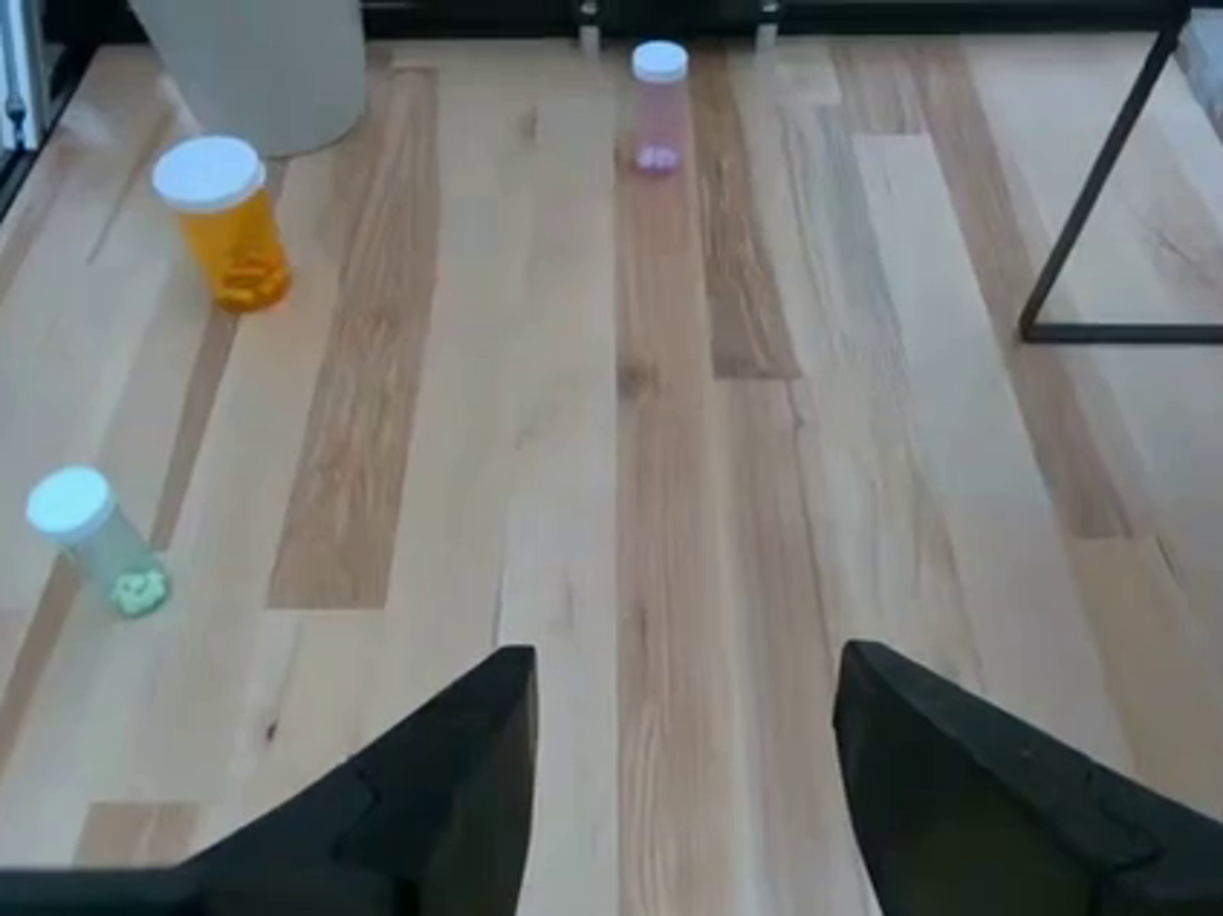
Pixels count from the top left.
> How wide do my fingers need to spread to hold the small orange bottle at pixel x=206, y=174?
39 mm, roughly.
